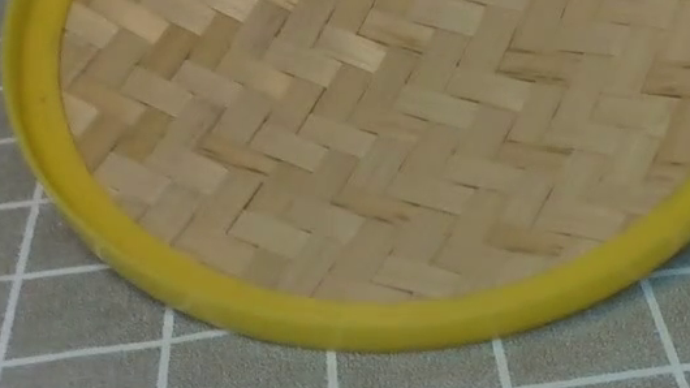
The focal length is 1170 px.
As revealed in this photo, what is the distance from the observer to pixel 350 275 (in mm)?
340

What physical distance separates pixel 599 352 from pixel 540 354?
16 millimetres

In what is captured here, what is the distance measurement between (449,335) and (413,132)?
0.08 metres

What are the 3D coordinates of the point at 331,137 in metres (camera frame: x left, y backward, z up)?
(0.004, -0.372, 0.018)

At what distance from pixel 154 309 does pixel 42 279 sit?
39 millimetres

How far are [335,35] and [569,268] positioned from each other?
11.7cm

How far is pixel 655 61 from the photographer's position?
14.67 inches

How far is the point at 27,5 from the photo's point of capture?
0.40 m

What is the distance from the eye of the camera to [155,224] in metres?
0.36

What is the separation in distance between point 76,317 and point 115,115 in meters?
0.07

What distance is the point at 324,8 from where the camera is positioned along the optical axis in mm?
397

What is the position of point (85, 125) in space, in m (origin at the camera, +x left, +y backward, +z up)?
(0.079, -0.377, 0.020)

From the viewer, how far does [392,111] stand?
375 mm

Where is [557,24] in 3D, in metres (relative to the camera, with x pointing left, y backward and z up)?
(-0.070, -0.386, 0.056)

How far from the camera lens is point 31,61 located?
1.270ft

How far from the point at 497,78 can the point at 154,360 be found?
0.456 ft

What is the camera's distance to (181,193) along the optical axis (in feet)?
1.19

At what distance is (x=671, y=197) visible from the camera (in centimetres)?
34.1
